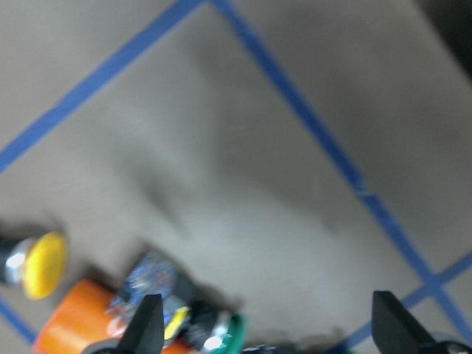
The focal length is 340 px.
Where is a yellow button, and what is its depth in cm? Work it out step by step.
Location: (46, 257)
Endpoints: (35, 299), (53, 232)
Span in the image = sqrt((53 - 35)^2 + (299 - 232)^2) = 69 px
Actual span: about 3.9 cm
Distance from the camera = focal length * actual span / span in the image = 340 * 3.9 / 69 = 19.2 cm
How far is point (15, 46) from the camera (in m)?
0.200
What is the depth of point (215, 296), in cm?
23.2
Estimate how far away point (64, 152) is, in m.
0.212
